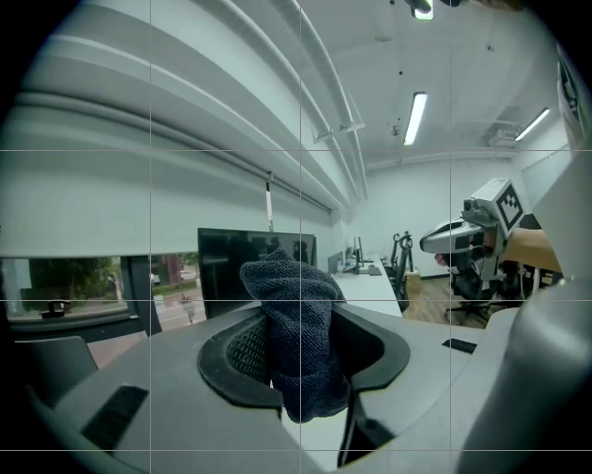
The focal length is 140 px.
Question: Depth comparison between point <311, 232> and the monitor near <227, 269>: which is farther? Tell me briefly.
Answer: Point <311, 232>.

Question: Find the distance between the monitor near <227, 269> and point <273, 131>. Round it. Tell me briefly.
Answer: My estimate is 1.0 metres.

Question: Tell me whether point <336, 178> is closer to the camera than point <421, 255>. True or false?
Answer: true

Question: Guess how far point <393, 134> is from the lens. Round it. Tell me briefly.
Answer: 1.9 metres, roughly.

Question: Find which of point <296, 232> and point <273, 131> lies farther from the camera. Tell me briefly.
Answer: Point <296, 232> is deeper.

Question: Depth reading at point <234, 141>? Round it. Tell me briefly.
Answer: Depth: 0.7 metres.

